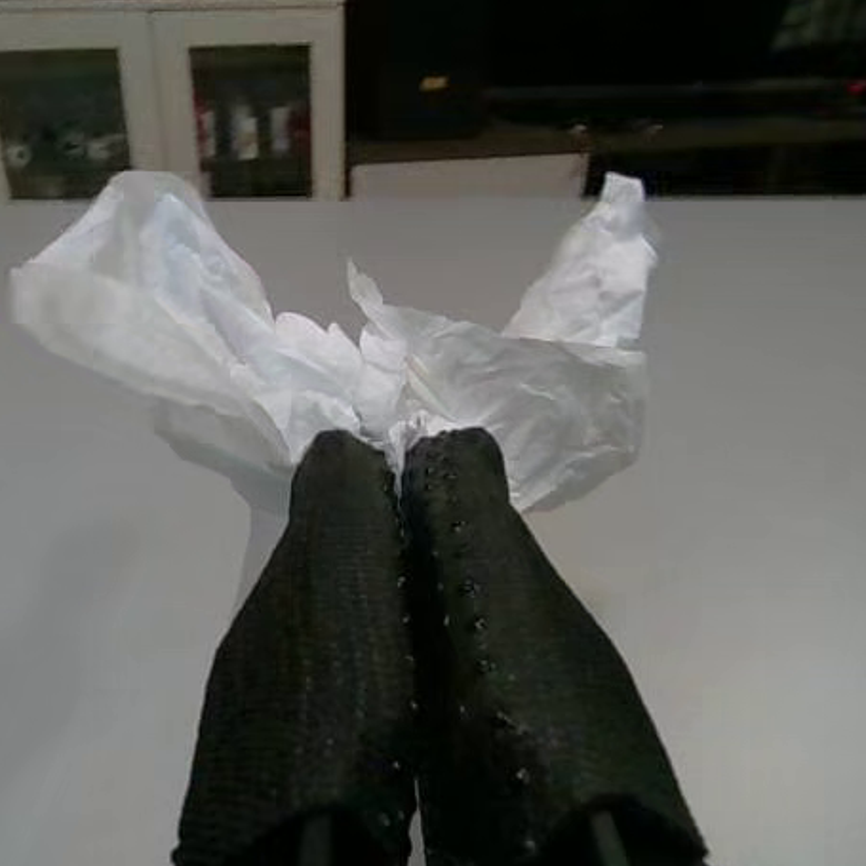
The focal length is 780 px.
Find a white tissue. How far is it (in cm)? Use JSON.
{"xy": [139, 295], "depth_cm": 11.6}
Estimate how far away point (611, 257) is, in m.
0.134
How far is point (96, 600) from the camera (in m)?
0.214
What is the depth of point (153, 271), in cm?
11.9
